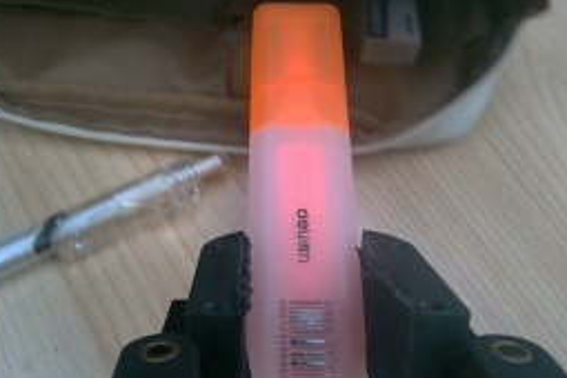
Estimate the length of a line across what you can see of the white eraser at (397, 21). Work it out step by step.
True size ~ 1.7 cm
Opposite edges: (365, 21), (419, 21)
Size in the image = 419 - 365 = 54 px
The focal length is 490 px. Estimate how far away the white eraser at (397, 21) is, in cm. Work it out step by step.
Distance = focal length * true size / size in the image = 490 * 1.7 / 54 = 15.4 cm
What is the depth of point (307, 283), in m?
0.08
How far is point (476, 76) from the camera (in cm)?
15.3
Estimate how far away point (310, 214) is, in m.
0.09
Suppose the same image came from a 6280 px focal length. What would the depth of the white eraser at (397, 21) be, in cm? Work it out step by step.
Distance = focal length * true size / size in the image = 6280 * 1.7 / 54 = 197.7 cm
